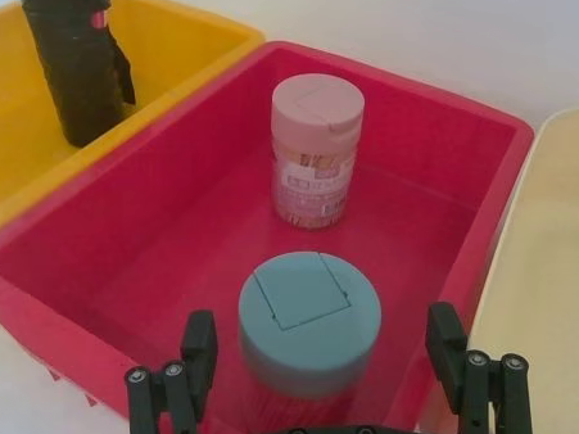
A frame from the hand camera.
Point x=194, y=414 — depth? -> roughly 5.4in
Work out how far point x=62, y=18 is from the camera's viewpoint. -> roughly 11.3in
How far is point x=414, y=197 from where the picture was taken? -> roughly 12.9in
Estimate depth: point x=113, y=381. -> roughly 6.6in
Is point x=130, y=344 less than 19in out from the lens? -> yes
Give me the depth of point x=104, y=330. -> roughly 10.1in
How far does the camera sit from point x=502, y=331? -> roughly 10.6in
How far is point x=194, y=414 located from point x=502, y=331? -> roughly 7.6in
